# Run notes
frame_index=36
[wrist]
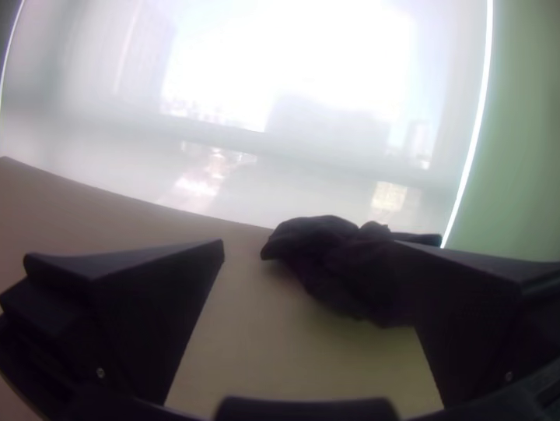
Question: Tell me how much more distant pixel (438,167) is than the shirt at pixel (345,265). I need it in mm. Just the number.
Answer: 341

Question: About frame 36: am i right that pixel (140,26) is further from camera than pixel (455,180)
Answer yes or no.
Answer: No.

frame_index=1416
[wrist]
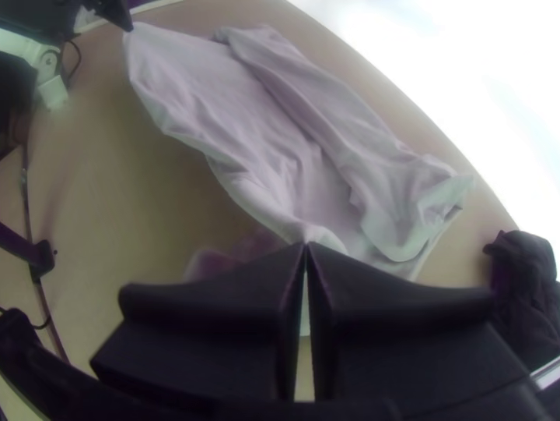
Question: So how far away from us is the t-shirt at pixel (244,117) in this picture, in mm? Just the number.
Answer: 387

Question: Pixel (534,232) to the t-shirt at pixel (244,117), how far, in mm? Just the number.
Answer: 705

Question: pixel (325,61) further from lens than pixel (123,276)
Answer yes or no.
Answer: Yes.

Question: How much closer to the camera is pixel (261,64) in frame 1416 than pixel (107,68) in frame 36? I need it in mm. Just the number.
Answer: 138

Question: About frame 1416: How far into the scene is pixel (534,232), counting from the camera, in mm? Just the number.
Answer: 428

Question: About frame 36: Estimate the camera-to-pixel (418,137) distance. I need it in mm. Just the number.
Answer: 636

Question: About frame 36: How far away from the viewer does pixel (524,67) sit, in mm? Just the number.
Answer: 540

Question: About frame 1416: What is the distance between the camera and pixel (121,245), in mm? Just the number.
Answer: 295

